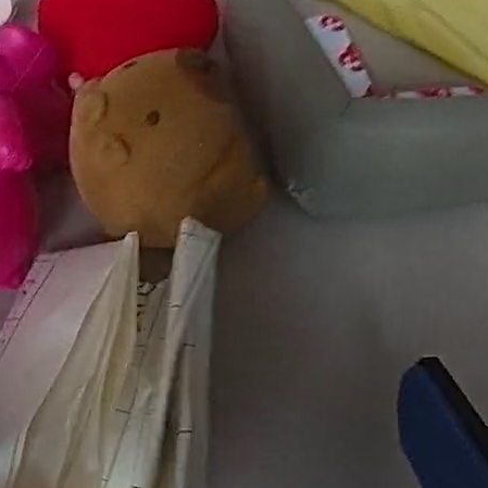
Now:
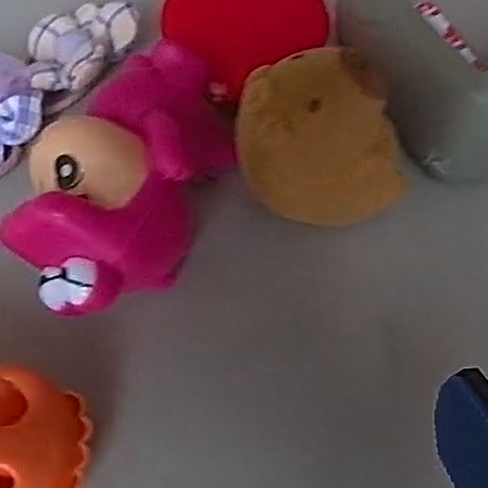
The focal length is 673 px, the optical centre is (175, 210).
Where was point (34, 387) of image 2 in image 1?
out of view
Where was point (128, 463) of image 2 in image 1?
out of view
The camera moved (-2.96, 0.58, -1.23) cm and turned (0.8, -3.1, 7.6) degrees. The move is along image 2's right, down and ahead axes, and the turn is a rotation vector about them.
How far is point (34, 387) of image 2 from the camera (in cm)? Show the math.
Same point in image 1: out of view, so can't triangulate
Depth ~ 13.1 cm
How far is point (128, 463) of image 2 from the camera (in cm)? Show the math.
Same point in image 1: out of view, so can't triangulate
Depth ~ 13.6 cm
